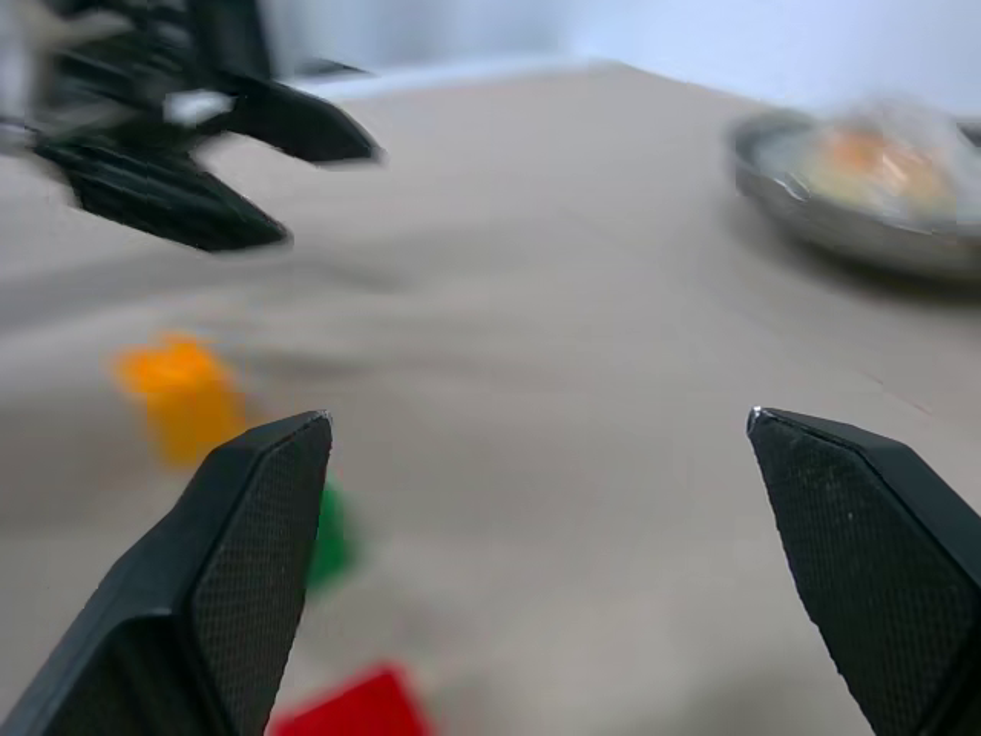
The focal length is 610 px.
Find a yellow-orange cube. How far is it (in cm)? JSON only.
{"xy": [180, 393], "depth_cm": 21.2}
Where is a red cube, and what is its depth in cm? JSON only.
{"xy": [354, 707], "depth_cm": 12.2}
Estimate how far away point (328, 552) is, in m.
0.194
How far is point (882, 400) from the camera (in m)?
0.255
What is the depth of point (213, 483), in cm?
6.9
